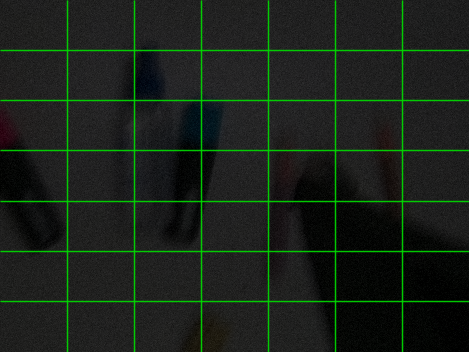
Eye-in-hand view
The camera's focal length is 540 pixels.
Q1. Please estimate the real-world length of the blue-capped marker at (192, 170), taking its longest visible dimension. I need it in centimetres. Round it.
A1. That's around 10cm.

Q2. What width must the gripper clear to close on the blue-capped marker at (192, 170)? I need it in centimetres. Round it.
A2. 3cm

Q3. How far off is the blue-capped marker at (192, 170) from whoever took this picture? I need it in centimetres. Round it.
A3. It's about 40cm away.

